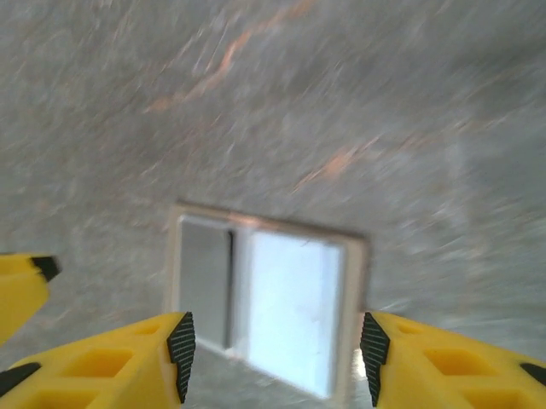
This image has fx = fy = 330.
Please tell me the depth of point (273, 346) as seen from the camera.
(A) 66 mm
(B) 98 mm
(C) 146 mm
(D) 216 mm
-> D
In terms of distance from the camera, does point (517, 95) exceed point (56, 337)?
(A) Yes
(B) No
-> B
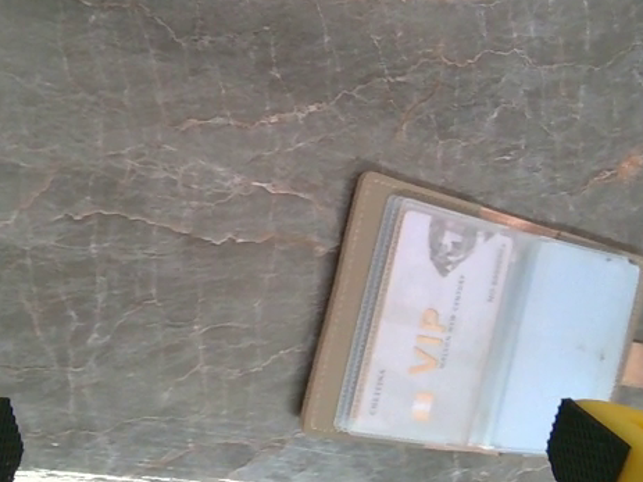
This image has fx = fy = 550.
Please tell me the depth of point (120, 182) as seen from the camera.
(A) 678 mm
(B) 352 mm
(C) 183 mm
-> C
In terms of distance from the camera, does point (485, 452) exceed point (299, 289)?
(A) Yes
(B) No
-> A
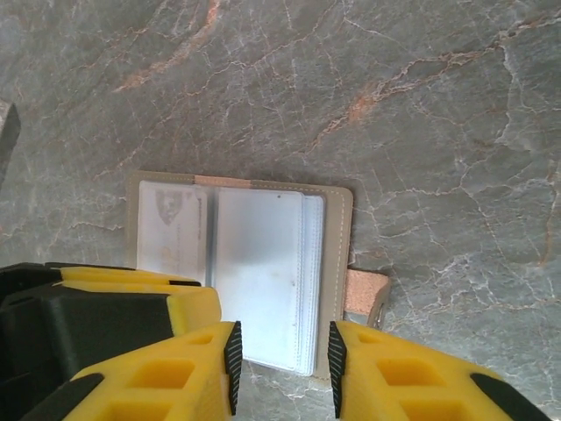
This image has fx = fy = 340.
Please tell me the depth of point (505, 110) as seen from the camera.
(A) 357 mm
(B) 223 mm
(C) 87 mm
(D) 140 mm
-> D
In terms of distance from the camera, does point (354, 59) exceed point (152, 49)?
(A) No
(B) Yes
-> A
